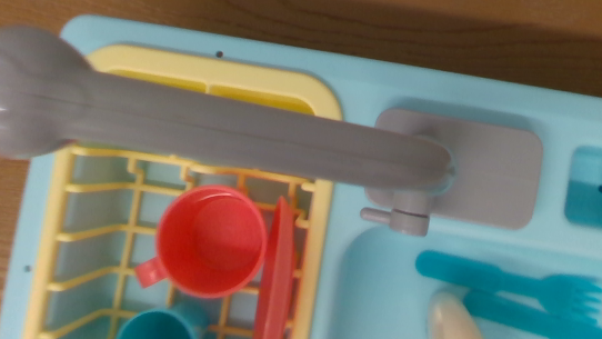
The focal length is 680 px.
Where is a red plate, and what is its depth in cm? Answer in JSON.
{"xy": [277, 281], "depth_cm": 31.2}
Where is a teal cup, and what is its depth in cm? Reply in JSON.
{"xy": [172, 331], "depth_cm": 39.5}
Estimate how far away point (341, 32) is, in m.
0.456
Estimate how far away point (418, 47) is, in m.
0.455
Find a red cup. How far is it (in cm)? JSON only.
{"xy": [210, 242], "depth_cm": 40.1}
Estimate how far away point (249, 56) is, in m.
0.357
